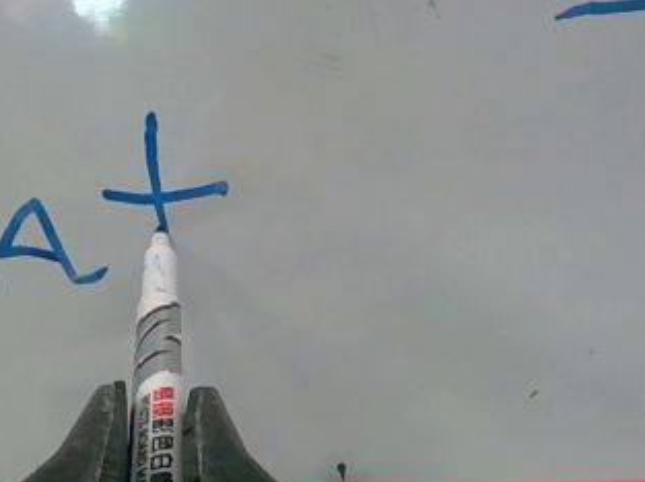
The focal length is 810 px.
The whiteboard at (483, 338) and the pen at (157, 342) differ in depth, and the closer of them is the pen.
The spot at pixel (89, 480) appears at a camera distance of 95 mm.
Measured from the camera, the closer of the spot at pixel (439, 110) and the spot at pixel (479, 382) is the spot at pixel (439, 110).
Of the pair the spot at pixel (365, 443) and the spot at pixel (15, 264), the one farther out is the spot at pixel (365, 443).
Measured from the camera, the spot at pixel (7, 320) is 217 mm away.
Relative to the camera, the spot at pixel (163, 227) sits at a depth of 203 mm.
